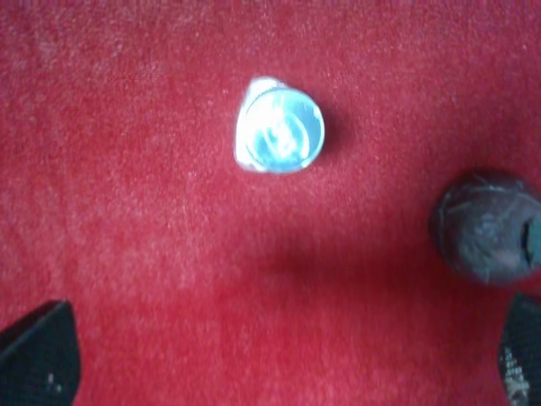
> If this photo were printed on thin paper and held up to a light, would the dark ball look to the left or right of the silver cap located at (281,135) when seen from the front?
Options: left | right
right
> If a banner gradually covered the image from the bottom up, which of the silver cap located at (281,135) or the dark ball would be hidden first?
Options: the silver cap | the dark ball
the dark ball
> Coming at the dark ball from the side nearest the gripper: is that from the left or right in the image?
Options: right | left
left
